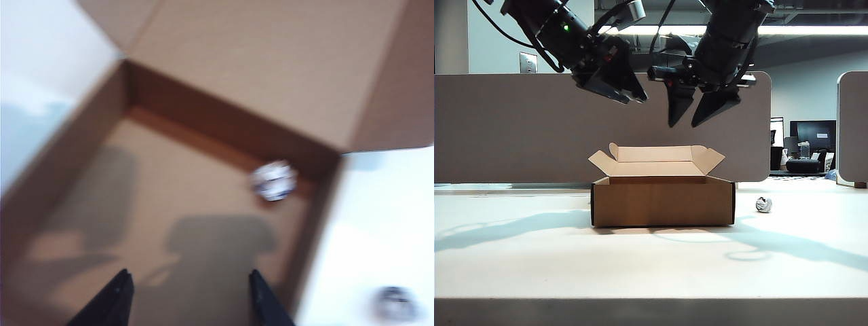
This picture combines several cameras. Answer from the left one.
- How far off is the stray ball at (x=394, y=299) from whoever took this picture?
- around 24.1 centimeters
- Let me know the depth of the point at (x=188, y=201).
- around 26.8 centimeters
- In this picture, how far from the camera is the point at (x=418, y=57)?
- around 23.4 centimeters
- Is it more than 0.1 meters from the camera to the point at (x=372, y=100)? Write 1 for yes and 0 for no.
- 1
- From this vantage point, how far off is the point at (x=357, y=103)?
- around 24.2 centimeters
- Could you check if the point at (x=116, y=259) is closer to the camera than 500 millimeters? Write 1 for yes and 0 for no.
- 1
